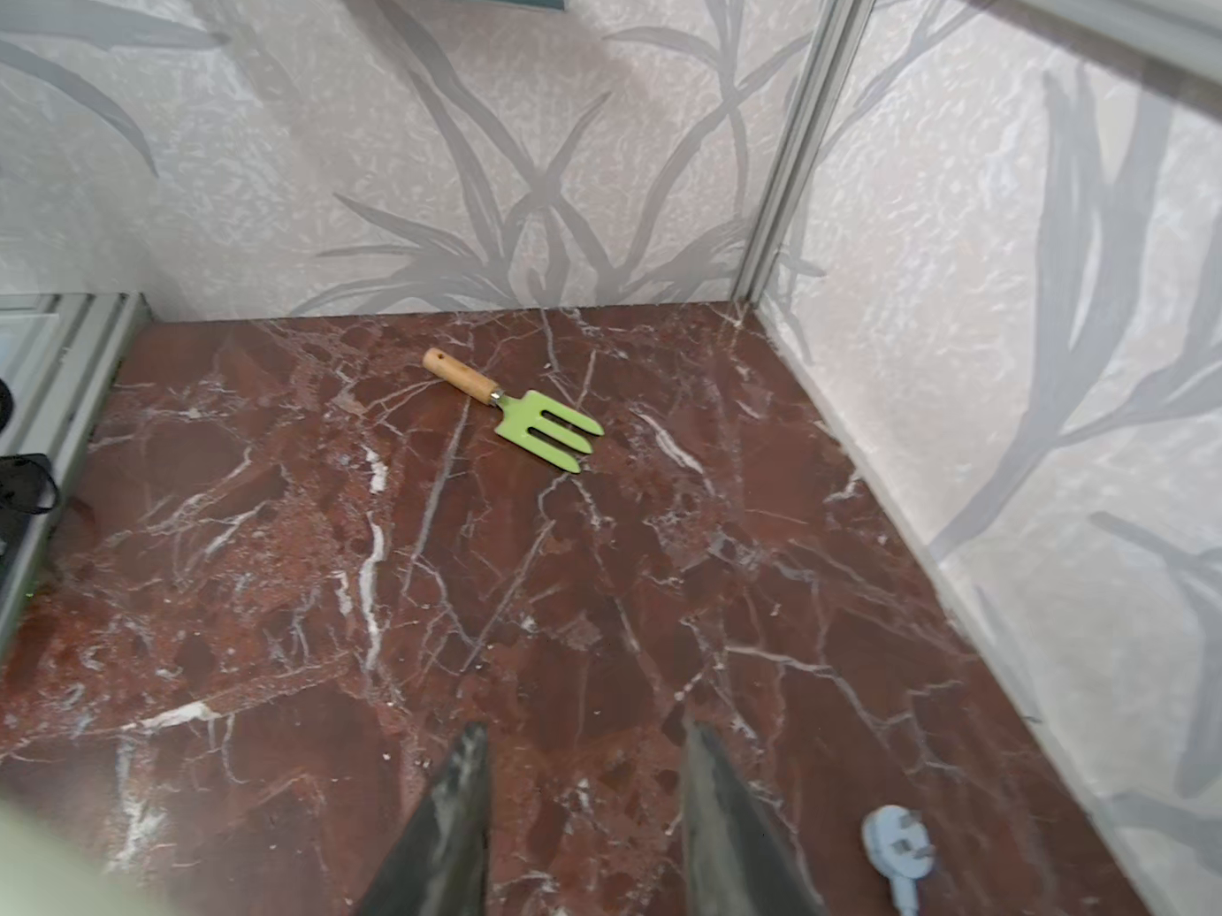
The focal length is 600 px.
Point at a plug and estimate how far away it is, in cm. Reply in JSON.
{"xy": [895, 832], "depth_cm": 37.6}
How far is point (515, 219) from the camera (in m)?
0.689
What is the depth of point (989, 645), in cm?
50.4
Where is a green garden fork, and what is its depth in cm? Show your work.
Location: (529, 427)
Edges: (422, 362), (591, 450)
Size in pixels = √((591 - 422)² + (450 - 362)²) = 191 px
True size ≈ 18.8 cm
Distance from the camera = focal length × true size / size in pixels = 600 × 18.8 / 191 = 59.1 cm
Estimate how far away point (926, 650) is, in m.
0.484
